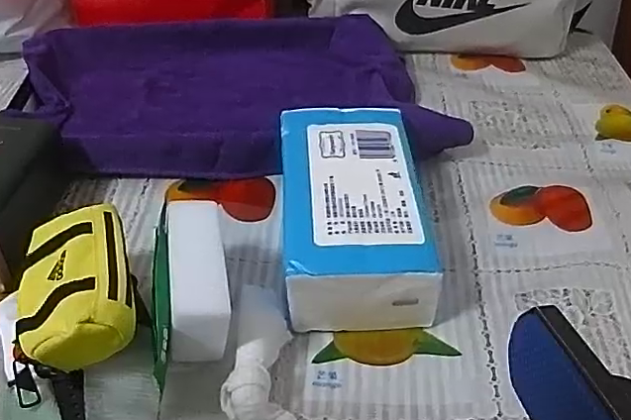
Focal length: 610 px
I need the width of the blue tissue pack.
Answer: 88mm
Quick check: how far is the white sponge block @ (197, 269) from the blue tissue pack @ (363, 264)?
Answer: 90mm
